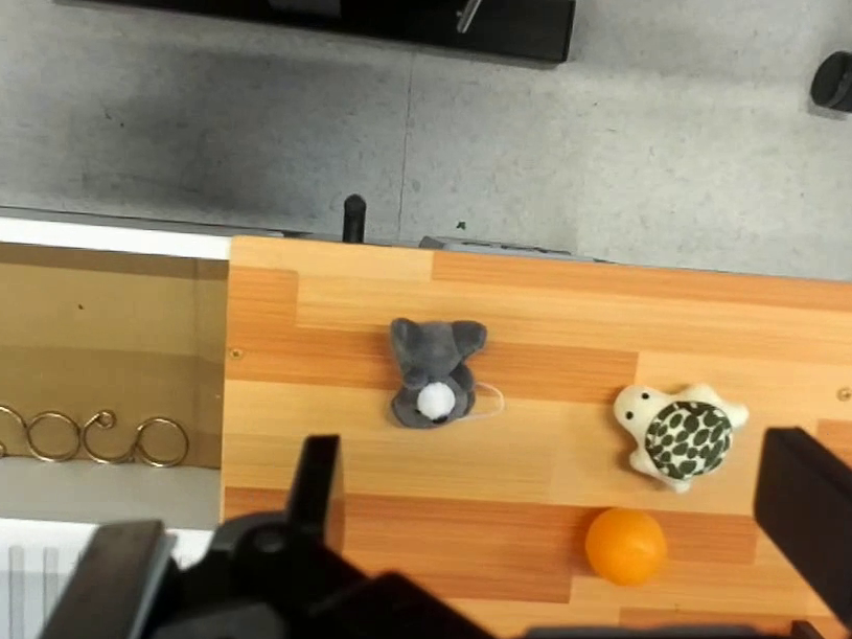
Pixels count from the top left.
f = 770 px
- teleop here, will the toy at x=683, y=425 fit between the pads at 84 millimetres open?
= yes
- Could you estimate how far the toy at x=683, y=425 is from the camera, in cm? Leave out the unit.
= 40.8
